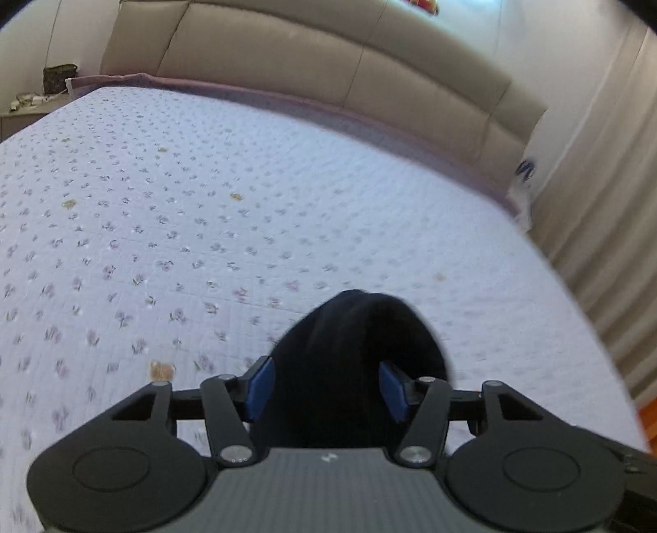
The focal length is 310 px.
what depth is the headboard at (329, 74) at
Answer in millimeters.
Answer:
910 millimeters
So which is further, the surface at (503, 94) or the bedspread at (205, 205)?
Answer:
the surface at (503, 94)
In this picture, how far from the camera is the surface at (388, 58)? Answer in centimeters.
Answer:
91.4 centimeters
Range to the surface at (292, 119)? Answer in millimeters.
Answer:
920 millimeters
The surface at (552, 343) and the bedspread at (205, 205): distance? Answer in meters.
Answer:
0.710 meters
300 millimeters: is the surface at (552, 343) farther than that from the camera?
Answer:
yes
